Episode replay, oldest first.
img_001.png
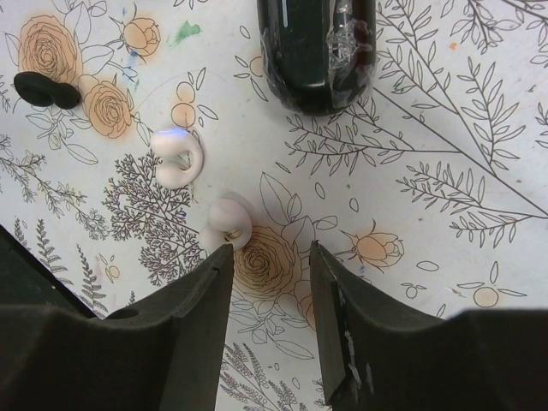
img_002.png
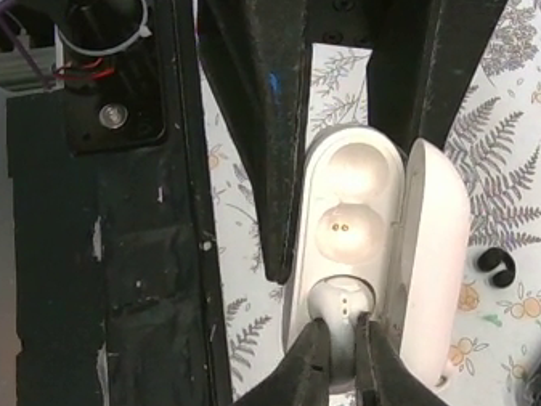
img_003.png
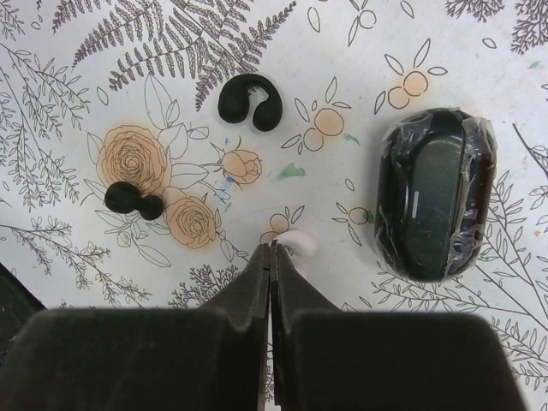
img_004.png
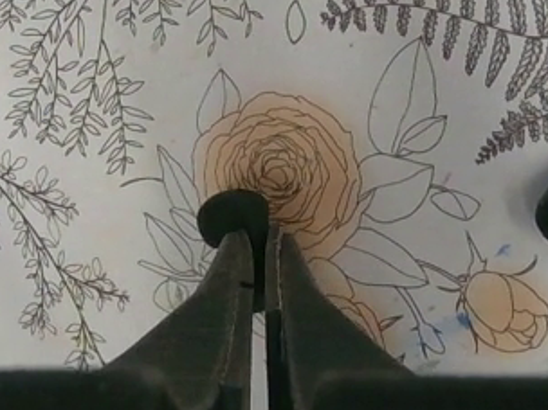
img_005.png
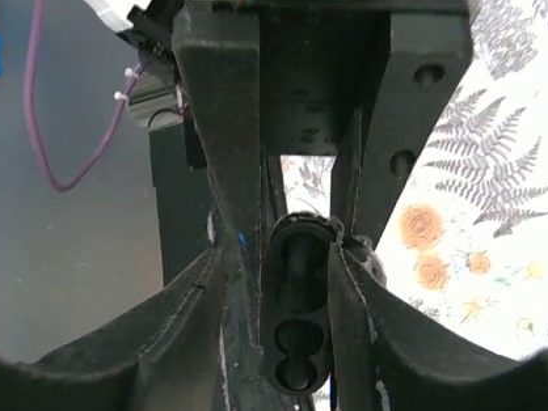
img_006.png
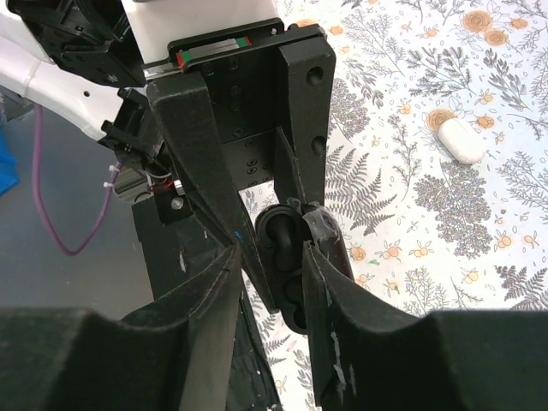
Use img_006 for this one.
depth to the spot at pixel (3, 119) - 0.654 m
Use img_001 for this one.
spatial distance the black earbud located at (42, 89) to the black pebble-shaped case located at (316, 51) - 0.128 m
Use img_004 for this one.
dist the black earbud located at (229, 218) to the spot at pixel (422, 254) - 0.043 m
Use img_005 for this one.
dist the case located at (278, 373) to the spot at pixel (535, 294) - 0.301 m
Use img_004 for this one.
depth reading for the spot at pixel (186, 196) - 0.172 m
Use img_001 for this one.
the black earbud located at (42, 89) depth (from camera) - 0.153 m
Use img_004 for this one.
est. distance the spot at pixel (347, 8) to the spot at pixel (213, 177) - 0.050 m
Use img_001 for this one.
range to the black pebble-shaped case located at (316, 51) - 0.107 m
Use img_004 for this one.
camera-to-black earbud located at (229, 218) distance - 0.160 m
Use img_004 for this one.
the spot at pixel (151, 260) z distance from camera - 0.178 m
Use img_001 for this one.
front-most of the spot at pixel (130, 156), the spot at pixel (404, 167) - The spot at pixel (404, 167)
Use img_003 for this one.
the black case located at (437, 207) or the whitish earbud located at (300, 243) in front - The black case
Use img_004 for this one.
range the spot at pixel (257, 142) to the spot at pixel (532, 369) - 0.077 m
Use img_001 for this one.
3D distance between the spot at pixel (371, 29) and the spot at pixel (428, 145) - 0.047 m
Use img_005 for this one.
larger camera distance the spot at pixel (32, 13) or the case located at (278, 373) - The spot at pixel (32, 13)
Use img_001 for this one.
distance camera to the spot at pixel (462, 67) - 0.117 m
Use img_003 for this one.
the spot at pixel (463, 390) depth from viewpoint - 0.030 m
